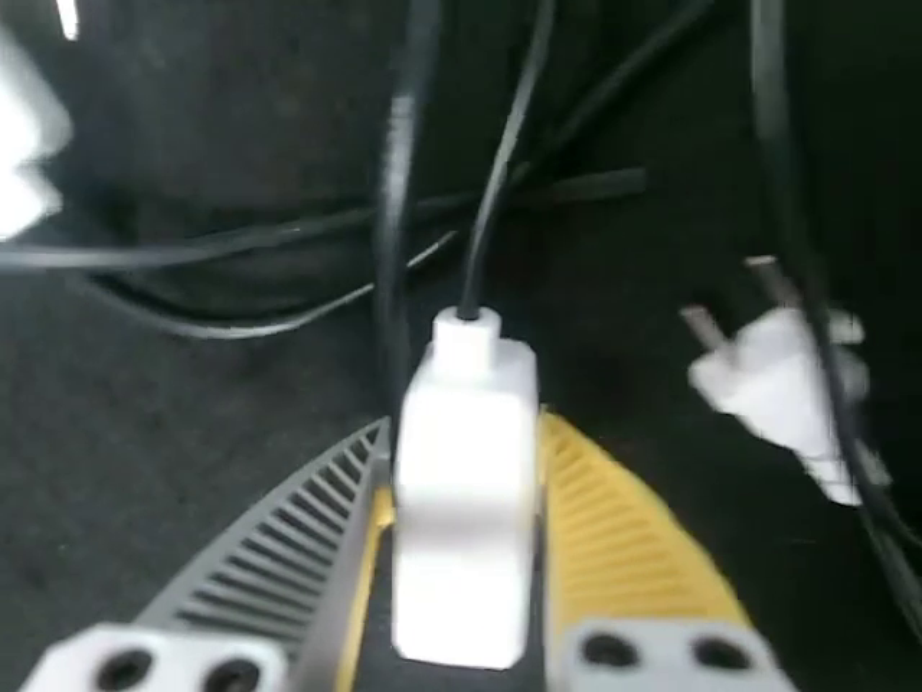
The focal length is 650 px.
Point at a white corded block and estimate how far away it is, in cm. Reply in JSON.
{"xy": [466, 482], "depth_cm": 9.5}
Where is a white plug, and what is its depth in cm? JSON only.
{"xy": [764, 378], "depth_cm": 11.1}
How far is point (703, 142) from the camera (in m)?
0.105
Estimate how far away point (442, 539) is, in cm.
9.7
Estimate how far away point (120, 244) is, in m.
0.114
